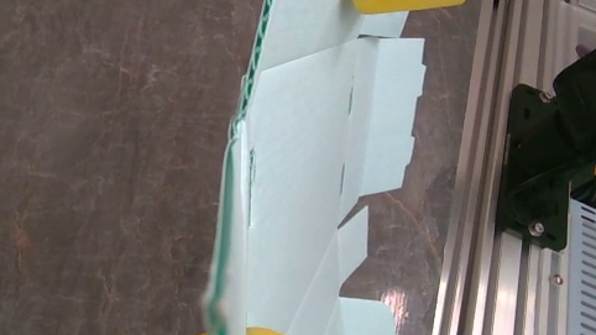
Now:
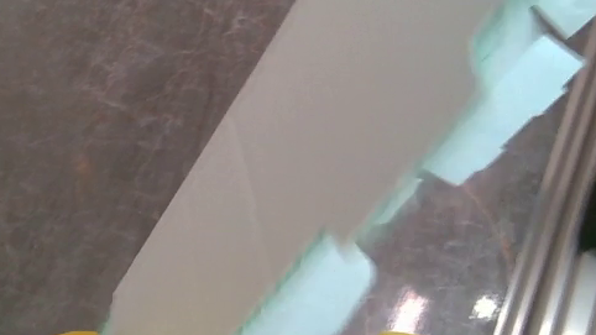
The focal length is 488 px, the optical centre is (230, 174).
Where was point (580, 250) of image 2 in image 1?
[498, 231]
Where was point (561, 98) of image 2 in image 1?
[462, 94]
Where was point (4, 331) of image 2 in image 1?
out of view
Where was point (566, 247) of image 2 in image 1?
[487, 229]
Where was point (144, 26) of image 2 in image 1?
[63, 95]
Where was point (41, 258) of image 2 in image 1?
out of view
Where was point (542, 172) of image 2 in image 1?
[454, 166]
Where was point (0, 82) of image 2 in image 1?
out of view
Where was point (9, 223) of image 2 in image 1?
out of view
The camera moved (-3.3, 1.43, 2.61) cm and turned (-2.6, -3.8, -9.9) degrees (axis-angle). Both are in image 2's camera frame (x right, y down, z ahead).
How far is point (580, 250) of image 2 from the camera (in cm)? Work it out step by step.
Same point in image 1: (498, 231)
Lens distortion: small
With the camera's turn undone = (498, 231) rotated by (2.6, 3.8, 9.9) degrees = (527, 260)
Parallax in x = 527 − 580 = -53 px
Pixels from centre = 527 − 230 = 297 px
Depth = (focal length × move right − pixels from centre × move ahead) ÷ parallax = (488 × (-3.3) − 297 × 2.61) ÷ (-53) = (-1610.4 − 775.17) ÷ (-53) = -2385.57 ÷ (-53) = 45.0 cm
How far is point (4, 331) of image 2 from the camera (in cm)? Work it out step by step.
Same point in image 1: out of view, so can't triangulate
Depth ≈ 33.5 cm
